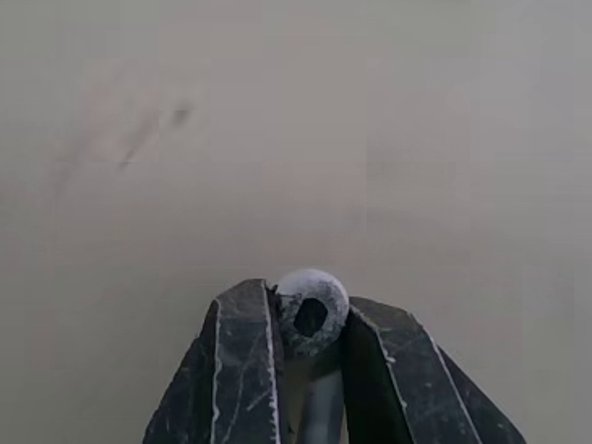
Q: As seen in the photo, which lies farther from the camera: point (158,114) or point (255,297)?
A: Point (158,114).
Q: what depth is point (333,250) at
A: 10.7 centimeters.
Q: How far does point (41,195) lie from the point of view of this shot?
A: 11.0 centimeters.
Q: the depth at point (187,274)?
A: 10.5 centimeters.
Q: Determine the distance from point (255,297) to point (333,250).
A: 2.4 centimeters.
